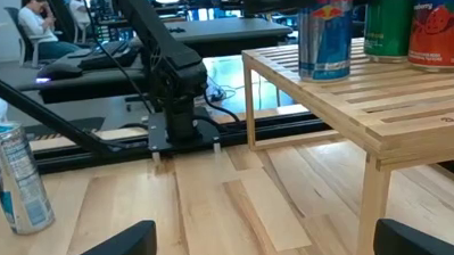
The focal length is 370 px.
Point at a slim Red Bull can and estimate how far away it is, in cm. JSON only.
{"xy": [324, 18], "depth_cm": 33.9}
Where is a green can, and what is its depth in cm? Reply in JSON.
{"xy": [390, 32], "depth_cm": 40.9}
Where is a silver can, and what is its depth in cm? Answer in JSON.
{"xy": [1, 142], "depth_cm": 40.8}
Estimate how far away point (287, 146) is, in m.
0.65
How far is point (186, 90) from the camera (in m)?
0.61
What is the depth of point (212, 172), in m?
0.58
